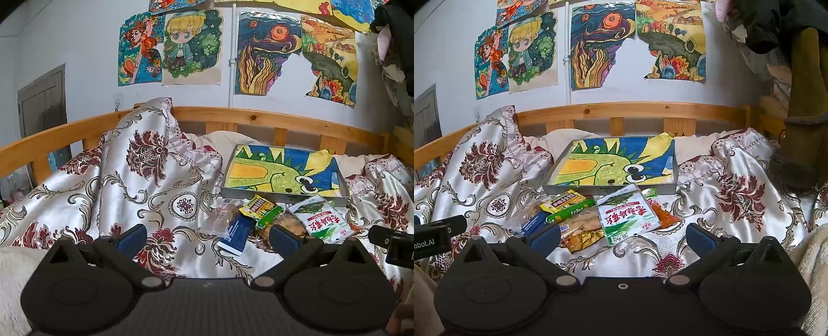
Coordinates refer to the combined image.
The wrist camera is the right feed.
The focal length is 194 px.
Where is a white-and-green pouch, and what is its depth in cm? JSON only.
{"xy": [628, 214], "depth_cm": 35.1}
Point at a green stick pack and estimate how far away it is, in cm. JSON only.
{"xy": [569, 212], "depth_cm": 38.6}
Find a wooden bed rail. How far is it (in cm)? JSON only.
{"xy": [634, 107], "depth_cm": 64.6}
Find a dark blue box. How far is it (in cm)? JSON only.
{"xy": [532, 225], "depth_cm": 35.7}
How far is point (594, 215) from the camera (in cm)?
38.0
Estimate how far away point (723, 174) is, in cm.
45.3
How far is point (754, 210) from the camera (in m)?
0.331
